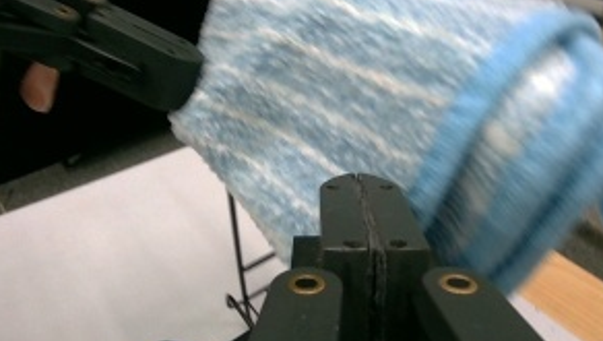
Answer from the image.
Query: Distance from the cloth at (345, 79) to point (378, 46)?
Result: 0.014 metres
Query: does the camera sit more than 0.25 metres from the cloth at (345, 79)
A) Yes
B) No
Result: B
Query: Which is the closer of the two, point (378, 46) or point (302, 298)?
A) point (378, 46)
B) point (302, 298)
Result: B
